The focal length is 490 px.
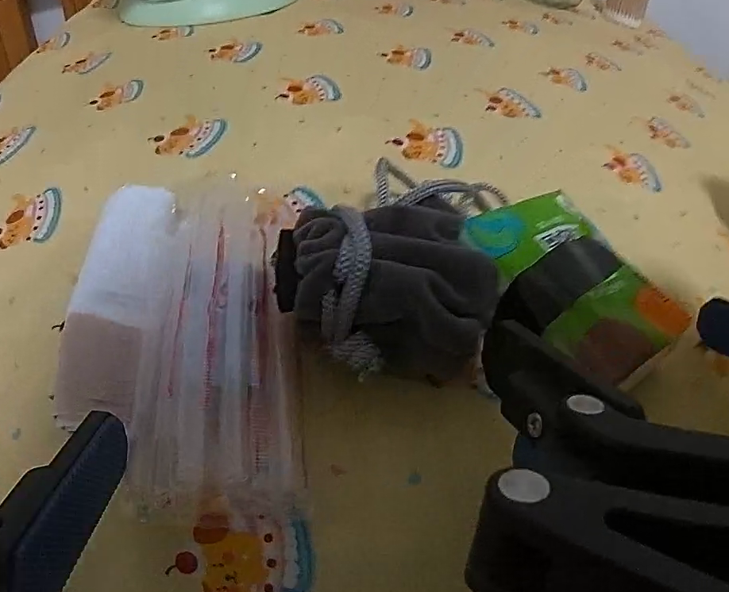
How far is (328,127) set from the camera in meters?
0.230

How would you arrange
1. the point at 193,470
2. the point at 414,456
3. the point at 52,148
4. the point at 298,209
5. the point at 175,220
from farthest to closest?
1. the point at 52,148
2. the point at 298,209
3. the point at 175,220
4. the point at 414,456
5. the point at 193,470

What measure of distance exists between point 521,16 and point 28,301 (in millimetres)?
472

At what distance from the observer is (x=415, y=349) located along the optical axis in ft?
0.420

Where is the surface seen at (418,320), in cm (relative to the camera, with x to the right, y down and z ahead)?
(1.4, 0.6, 12.4)

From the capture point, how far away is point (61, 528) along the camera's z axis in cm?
6.9

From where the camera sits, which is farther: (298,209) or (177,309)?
(298,209)

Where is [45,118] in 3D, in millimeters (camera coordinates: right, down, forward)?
(-187, -105, 231)

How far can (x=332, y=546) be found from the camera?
10.9 cm

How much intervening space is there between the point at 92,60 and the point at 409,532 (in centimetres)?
35.7

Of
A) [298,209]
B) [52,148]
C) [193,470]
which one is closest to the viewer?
[193,470]

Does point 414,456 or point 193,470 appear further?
point 414,456

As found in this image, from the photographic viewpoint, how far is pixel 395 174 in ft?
0.680

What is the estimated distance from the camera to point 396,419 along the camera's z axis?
0.440 feet

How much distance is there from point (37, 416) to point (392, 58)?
0.943 ft

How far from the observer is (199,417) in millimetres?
108

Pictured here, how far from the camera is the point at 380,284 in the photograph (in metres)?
0.122

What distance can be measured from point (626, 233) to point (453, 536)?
0.503ft

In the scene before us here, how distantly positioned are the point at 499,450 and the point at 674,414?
6.8 centimetres

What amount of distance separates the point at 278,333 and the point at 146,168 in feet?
0.398

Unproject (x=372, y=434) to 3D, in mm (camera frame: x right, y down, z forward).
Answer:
(2, 38, 130)

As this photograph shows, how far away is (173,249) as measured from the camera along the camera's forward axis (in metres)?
0.142

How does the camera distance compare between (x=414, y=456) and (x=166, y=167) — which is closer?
(x=414, y=456)
